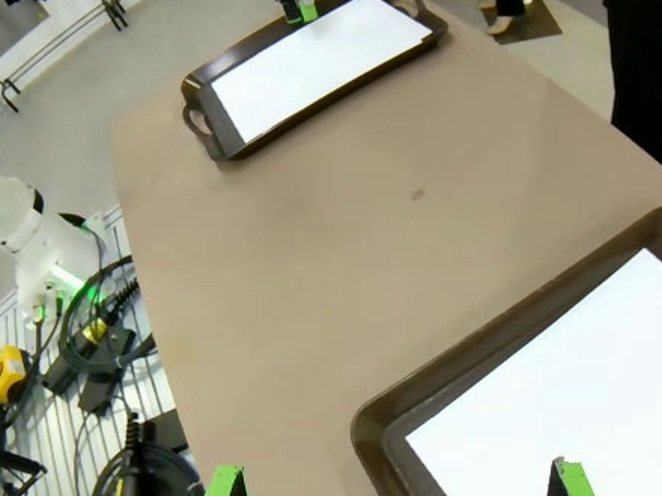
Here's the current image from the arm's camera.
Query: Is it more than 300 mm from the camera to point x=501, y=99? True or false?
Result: true
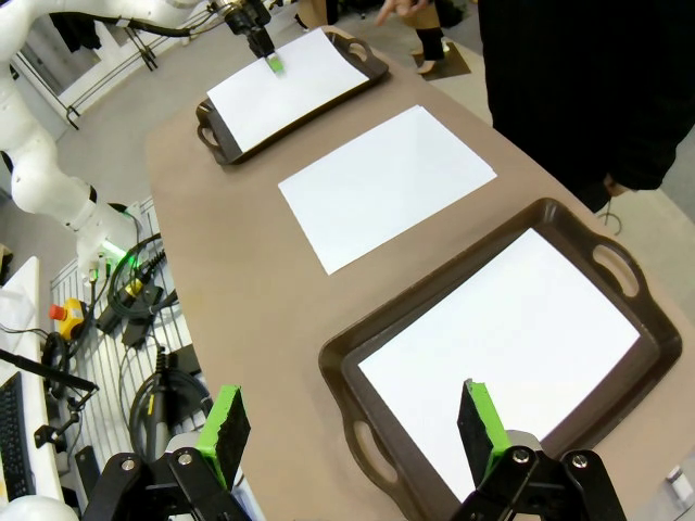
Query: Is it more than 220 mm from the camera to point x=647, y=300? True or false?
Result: true
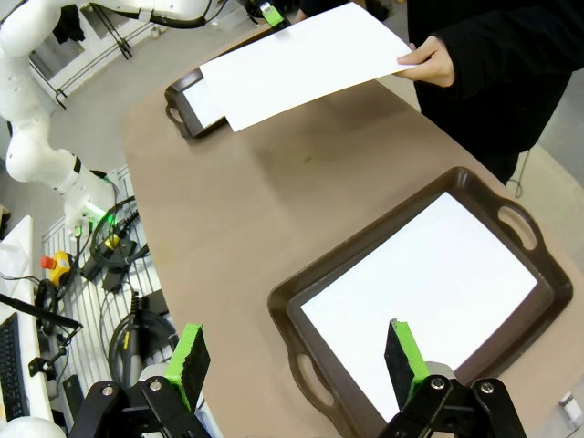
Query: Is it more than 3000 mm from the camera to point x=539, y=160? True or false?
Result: false
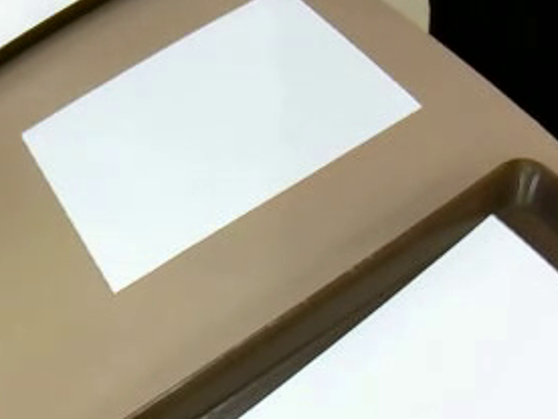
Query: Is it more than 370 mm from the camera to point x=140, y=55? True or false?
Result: true
